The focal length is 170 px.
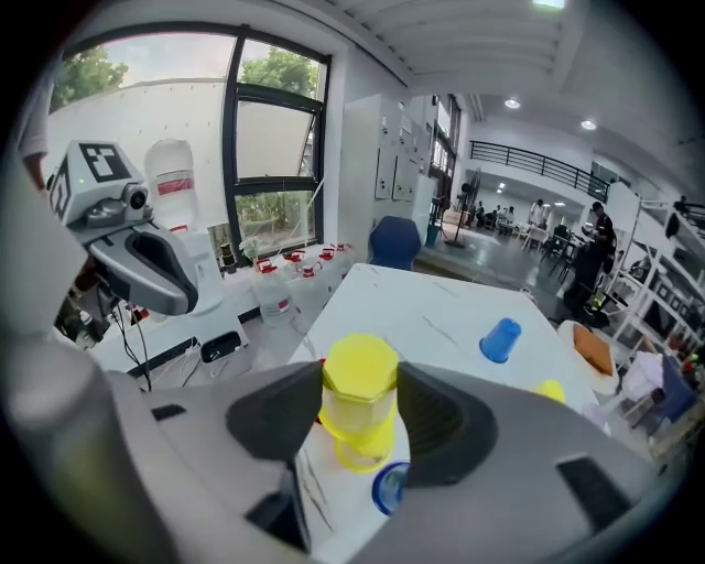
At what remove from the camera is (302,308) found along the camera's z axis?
45.70 inches

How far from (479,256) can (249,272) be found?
131.24 inches

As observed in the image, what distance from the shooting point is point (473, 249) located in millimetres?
2849

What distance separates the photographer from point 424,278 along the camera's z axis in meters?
0.557

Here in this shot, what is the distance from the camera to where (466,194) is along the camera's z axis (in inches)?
93.59

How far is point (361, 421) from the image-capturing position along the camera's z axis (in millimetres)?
104

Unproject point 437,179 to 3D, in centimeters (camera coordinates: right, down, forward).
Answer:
(156.5, -199.7, 281.1)

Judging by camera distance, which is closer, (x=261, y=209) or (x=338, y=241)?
(x=261, y=209)

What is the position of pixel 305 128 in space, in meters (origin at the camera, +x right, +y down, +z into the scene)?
(-0.577, -1.657, 1.395)

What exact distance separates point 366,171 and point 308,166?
767mm

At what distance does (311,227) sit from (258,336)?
52.65 inches

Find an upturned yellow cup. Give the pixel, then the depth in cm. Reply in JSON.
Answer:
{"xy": [359, 380], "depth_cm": 9.9}

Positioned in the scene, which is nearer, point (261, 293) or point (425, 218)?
point (261, 293)

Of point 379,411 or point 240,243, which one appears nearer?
point 379,411

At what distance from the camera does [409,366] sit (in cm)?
9.7

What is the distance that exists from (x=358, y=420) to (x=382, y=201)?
5.237 ft

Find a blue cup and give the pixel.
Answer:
[387, 487]

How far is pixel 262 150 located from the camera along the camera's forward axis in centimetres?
117.1

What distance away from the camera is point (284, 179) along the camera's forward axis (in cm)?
134.8
